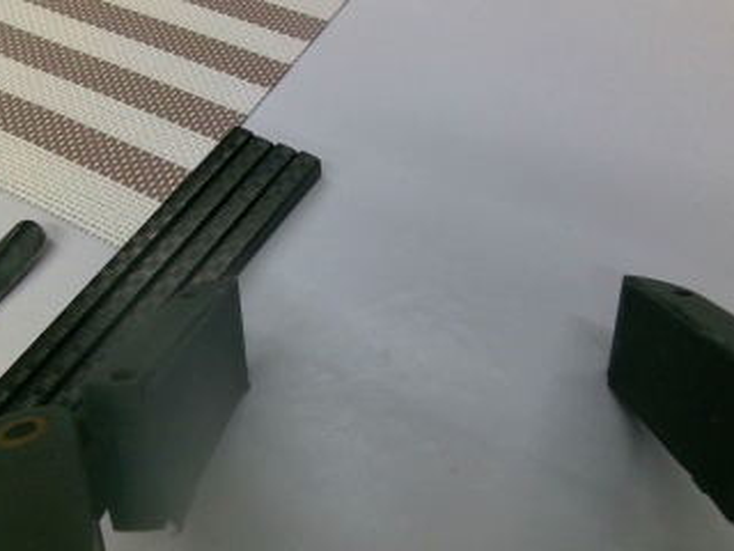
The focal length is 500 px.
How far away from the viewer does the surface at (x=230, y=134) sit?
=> 12.8 centimeters
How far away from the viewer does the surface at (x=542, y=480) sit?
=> 9.1 centimeters
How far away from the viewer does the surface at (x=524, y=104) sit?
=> 13.8 centimeters
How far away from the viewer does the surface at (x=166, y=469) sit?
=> 6.3 centimeters
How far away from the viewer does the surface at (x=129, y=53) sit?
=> 15.1 centimeters
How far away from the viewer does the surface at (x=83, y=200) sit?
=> 12.5 centimeters
